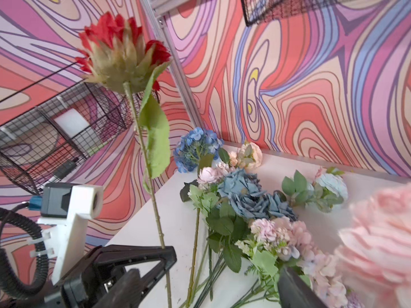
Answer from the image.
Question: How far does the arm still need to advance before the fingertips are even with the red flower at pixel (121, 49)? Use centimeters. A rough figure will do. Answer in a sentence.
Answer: Depth-wise, along the approach, the red flower at pixel (121, 49) lies in front of the fingers by 13cm.

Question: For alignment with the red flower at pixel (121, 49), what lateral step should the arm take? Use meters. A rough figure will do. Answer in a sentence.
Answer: The lateral move that lines the hand up with the red flower at pixel (121, 49) is 0.07m to the left.

